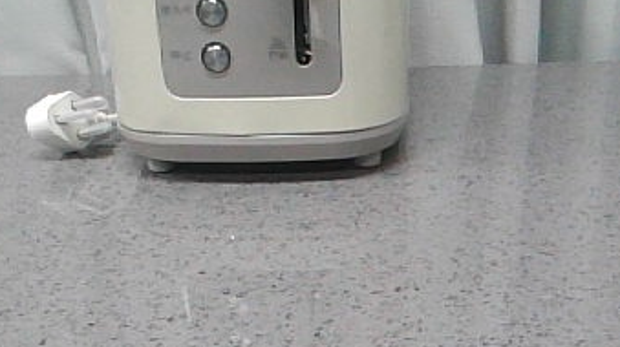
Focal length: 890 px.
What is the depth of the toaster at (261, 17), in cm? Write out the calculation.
True size ≈ 13.9 cm
Edges: (108, 17), (405, 17)
Apparent size = 405 - 108 = 297 px
Distance = focal length × true size / apparent size = 890 × 13.9 / 297 = 41.7 cm
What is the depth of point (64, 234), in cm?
39.3
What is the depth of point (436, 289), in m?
0.336
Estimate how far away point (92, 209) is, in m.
0.419
